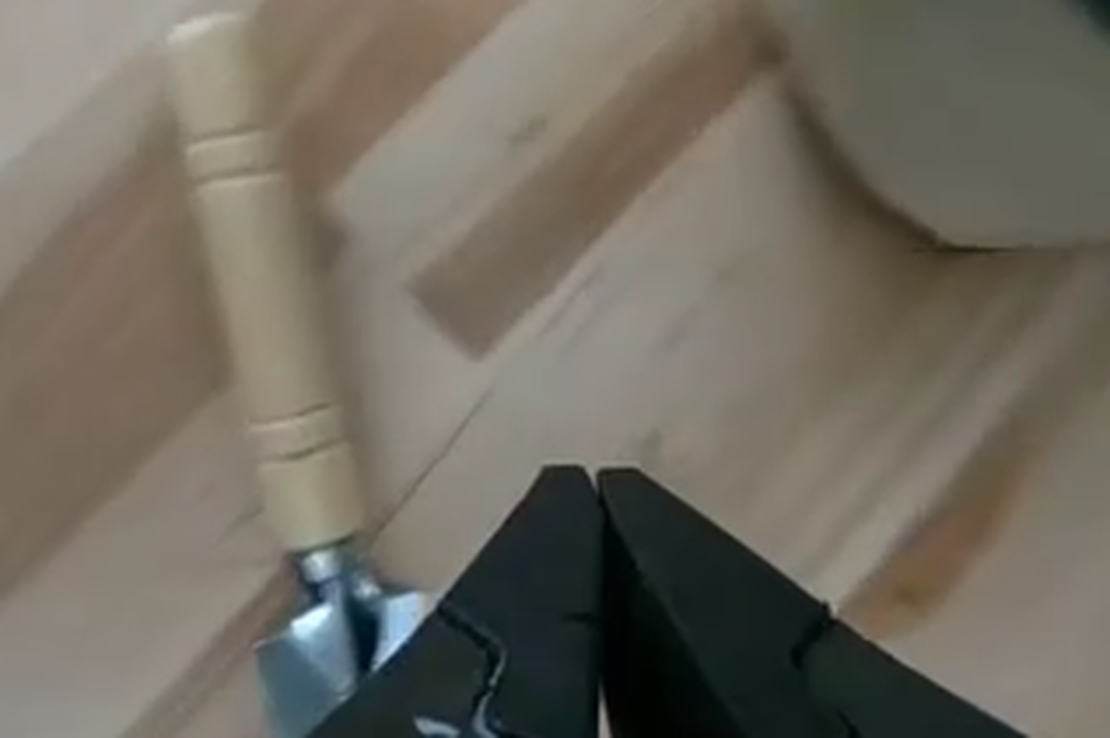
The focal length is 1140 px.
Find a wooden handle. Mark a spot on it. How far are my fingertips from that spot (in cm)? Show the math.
Where the fingertips would meet: pixel (585, 525), depth ≈ 11.0 cm
Wooden handle: pixel (236, 159), depth ≈ 19.3 cm
Ahead = object depth - fingertip depth = 19.3 - 11.0 = 8.3 cm
Right of the fingertips ≈ -5.2 cm
Down from the fingertips ≈ -4.8 cm
Total distance = √(ahead² + right² + down²) = √(8.3² + (-5.2)² + (-4.8)²) = 10.9 cm
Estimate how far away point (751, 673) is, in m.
0.065
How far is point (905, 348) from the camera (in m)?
0.239
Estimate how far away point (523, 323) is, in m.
0.225
